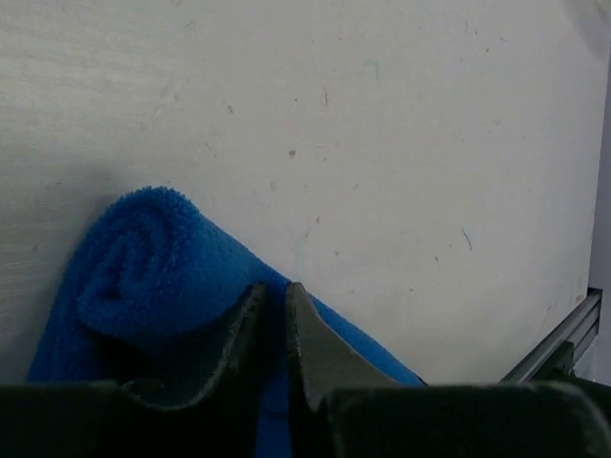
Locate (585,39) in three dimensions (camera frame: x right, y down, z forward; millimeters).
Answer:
(307, -208, 493)

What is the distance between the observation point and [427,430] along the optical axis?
3.4 centimetres

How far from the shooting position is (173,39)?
5.17 inches

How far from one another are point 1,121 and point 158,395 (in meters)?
0.077

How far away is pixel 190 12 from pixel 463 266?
9.54 inches

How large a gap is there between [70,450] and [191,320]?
0.220 feet

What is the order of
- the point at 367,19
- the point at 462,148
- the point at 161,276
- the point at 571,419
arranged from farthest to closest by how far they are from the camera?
the point at 462,148 → the point at 367,19 → the point at 161,276 → the point at 571,419

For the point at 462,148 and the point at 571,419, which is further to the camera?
the point at 462,148

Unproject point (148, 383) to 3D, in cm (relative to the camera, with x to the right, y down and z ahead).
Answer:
(-2.5, 2.5, 7.4)

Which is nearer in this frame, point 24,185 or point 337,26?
point 24,185

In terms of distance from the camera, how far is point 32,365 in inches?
4.46

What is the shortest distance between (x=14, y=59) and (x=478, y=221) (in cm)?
29.0

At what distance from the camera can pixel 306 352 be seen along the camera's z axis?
3.28 inches

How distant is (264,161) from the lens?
0.164 metres

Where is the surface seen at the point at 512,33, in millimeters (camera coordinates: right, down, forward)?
(153, -144, 332)

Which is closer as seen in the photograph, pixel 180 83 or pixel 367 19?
pixel 180 83

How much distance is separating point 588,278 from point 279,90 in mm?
711

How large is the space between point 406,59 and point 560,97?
11.78 inches

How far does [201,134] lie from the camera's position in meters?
0.143

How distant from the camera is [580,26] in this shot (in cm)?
47.4

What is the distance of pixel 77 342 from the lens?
107mm

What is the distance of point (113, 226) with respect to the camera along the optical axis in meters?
0.114

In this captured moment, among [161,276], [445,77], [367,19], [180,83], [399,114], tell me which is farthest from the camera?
[445,77]
